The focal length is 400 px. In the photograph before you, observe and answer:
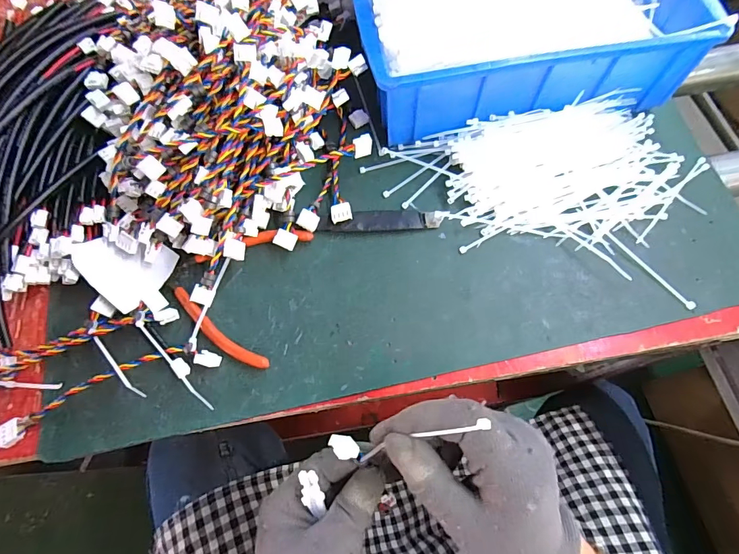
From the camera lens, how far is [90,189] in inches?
14.07

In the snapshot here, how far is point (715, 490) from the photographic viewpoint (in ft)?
2.956

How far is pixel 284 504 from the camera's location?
0.897ft

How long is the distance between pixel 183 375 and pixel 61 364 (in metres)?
0.104

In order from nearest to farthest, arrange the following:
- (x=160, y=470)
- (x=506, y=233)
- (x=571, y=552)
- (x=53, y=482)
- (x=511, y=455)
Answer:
(x=511, y=455)
(x=571, y=552)
(x=506, y=233)
(x=160, y=470)
(x=53, y=482)

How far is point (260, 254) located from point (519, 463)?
0.842 feet

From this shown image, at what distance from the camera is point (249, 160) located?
0.335m

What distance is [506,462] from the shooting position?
21.8cm

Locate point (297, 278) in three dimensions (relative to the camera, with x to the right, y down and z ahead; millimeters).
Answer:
(-62, 1, 351)

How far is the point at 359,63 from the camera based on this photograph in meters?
0.337

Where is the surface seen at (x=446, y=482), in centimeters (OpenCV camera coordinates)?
(4.4, 11.8, 23.2)

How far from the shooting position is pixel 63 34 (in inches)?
15.26

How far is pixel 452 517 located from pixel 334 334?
155 mm

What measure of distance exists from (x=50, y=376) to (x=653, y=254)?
1.667 feet

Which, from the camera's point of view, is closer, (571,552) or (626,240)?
(571,552)

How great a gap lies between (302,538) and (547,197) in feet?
1.074

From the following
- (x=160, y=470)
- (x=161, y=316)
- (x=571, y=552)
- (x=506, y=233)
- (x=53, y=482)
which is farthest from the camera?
(x=53, y=482)

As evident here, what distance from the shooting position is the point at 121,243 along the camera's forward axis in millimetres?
345

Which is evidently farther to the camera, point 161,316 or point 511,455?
point 161,316

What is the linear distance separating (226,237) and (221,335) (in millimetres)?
79

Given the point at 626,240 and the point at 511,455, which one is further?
the point at 626,240

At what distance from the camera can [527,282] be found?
0.342 m

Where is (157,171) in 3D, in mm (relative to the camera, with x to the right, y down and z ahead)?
(-176, -87, 335)
